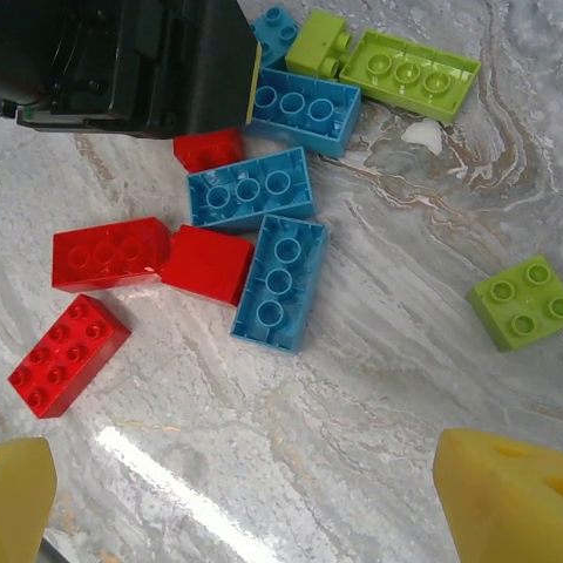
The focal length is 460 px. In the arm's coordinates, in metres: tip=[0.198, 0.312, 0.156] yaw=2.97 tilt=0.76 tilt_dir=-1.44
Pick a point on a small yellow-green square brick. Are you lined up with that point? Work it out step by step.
Small yellow-green square brick: pixel (522, 305)
Going straight down, the gripper lands at: (321, 429)
Offset right in the picture ≈ 0.092 m
Offset up in the picture ≈ 0.050 m
Picture right, in the arm's axes = (cos(yaw), sin(yaw)) = (cos(2.97), sin(2.97)) = (-0.985, 0.171)
Picture up, in the arm's axes = (-sin(yaw), cos(yaw)) = (-0.171, -0.985)
Move = offset right · picture right + offset up · picture up = 0.092 · (-0.985, 0.171) + 0.050 · (-0.171, -0.985) = (-0.099, -0.034) m
Goal = tip + move = (0.198, 0.312) + (-0.099, -0.034) = (0.099, 0.278) m
Distance to move = √((-0.099)² + (-0.034)²) = 0.105 m
Lined up (within 0.02 m)? 0.105 ≥ 0.02, so no
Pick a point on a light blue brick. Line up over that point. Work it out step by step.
Light blue brick: pixel (305, 112)
Going straight down, the gripper lands at: (321, 429)
Offset right in the picture ≈ 0.006 m (measured parallel to the ground, though from here the point appears left of the landing spot)
Offset up in the picture ≈ 0.160 m
Picture right, in the arm's axes = (cos(yaw), sin(yaw)) = (cos(2.97), sin(2.97)) = (-0.985, 0.171)
Picture up, in the arm's axes = (-sin(yaw), cos(yaw)) = (-0.171, -0.985)
Move = offset right · picture right + offset up · picture up = 0.006 · (-0.985, 0.171) + 0.160 · (-0.171, -0.985) = (-0.033, -0.157) m
Goal = tip + move = (0.198, 0.312) + (-0.033, -0.157) = (0.165, 0.155) m
Distance to move = √((-0.033)² + (-0.157)²) = 0.160 m
Lined up already (within 0.02 m)? 0.160 ≥ 0.02, so no
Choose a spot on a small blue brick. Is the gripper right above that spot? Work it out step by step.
Small blue brick: pixel (290, 249)
Going straight down, the gripper lands at: (321, 429)
Offset right in the picture ≈ -0.007 m
Offset up in the picture ≈ 0.086 m
Picture right, in the arm's axes = (cos(yaw), sin(yaw)) = (cos(2.97), sin(2.97)) = (-0.985, 0.171)
Picture up, in the arm's axes = (-sin(yaw), cos(yaw)) = (-0.171, -0.985)
Move = offset right · picture right + offset up · picture up = -0.007 · (-0.985, 0.171) + 0.086 · (-0.171, -0.985) = (-0.008, -0.086) m
Goal = tip + move = (0.198, 0.312) + (-0.008, -0.086) = (0.190, 0.226) m
Distance to move = √((-0.008)² + (-0.086)²) = 0.086 m
Lined up (within 0.02 m)? 0.086 ≥ 0.02, so no
